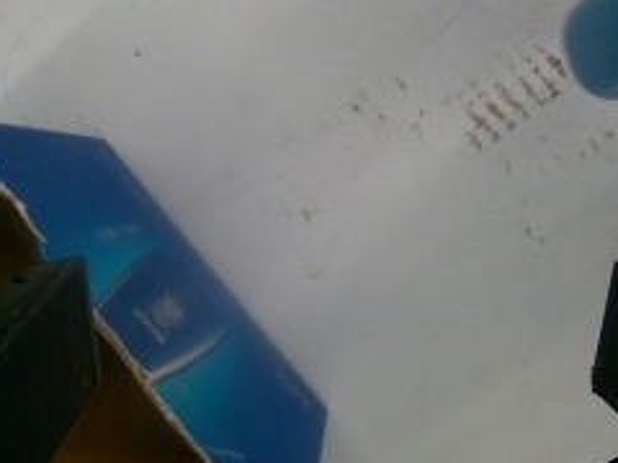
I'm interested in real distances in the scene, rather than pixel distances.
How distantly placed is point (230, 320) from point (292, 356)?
0.202 ft

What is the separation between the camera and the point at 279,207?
37.9 cm

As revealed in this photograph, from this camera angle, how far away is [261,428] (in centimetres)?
28.6

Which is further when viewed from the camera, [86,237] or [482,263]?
[482,263]

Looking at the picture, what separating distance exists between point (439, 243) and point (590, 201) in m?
0.10

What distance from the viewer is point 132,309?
25.5 cm

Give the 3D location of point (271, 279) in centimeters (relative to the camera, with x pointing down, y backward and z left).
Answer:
(3.3, -38.5, 2.6)

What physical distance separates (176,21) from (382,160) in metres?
0.16

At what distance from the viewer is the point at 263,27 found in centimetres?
36.4

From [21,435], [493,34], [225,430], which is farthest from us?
[493,34]

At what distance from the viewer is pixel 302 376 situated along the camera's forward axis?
0.39m

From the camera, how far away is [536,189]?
363 millimetres

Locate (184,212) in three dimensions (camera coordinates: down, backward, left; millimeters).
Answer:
(-13, -384, 87)

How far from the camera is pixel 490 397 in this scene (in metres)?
0.38

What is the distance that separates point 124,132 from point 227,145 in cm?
7.3

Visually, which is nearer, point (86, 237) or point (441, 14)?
point (86, 237)

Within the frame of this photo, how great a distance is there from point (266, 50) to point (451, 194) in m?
0.15

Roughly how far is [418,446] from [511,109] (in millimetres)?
236

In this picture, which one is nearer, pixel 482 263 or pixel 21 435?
pixel 21 435

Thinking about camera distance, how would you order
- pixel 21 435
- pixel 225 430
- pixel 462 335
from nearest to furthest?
pixel 21 435, pixel 225 430, pixel 462 335

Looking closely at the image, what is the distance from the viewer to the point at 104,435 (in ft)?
1.09

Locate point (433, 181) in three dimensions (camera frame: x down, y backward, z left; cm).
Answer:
(-3.3, -36.8, -8.1)

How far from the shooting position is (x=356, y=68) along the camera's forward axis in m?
0.36
